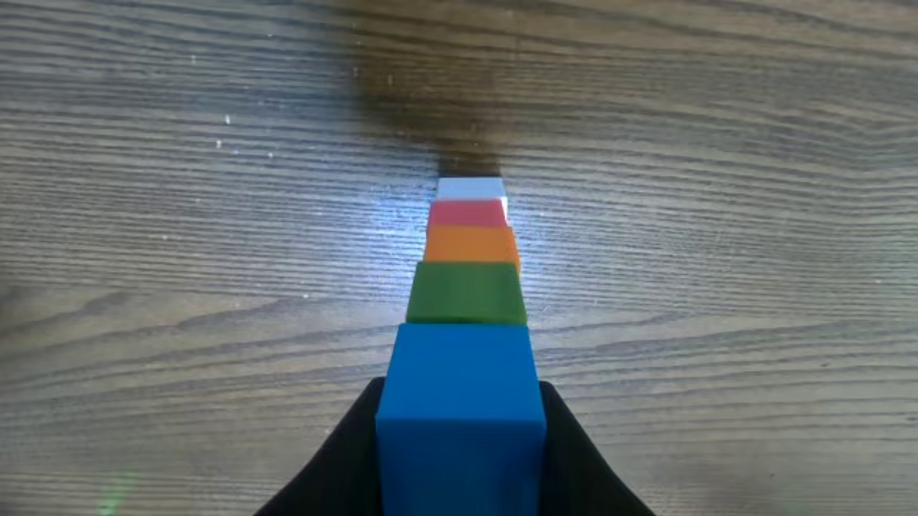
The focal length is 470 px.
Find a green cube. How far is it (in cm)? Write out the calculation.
Pixel: (464, 291)
Opposite edges: (412, 291), (521, 294)
Size in the image = sqrt((521 - 412)^2 + (294 - 291)^2) = 109 px
Actual size: about 2.5 cm
Depth = focal length * actual size / size in the image = 470 * 2.5 / 109 = 10.8 cm
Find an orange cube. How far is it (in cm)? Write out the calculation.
Pixel: (456, 242)
Opposite edges: (428, 239), (516, 249)
Size in the image = sqrt((516 - 428)^2 + (249 - 239)^2) = 89 px
Actual size: about 2.4 cm
Depth = focal length * actual size / size in the image = 470 * 2.4 / 89 = 12.7 cm
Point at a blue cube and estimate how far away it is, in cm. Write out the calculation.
Pixel: (461, 416)
Opposite edges: (376, 419), (544, 419)
Size in the image = 544 - 376 = 168 px
Actual size: about 2.7 cm
Depth = focal length * actual size / size in the image = 470 * 2.7 / 168 = 7.6 cm
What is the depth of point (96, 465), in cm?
26.1
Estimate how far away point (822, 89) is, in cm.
17.9
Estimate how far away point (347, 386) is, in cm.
23.7
